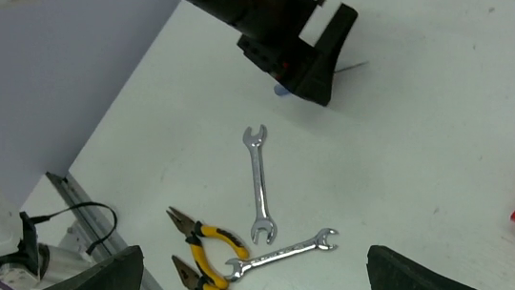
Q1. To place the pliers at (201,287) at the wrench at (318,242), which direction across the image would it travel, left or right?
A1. right

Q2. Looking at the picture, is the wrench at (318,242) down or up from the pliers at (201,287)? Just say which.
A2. up

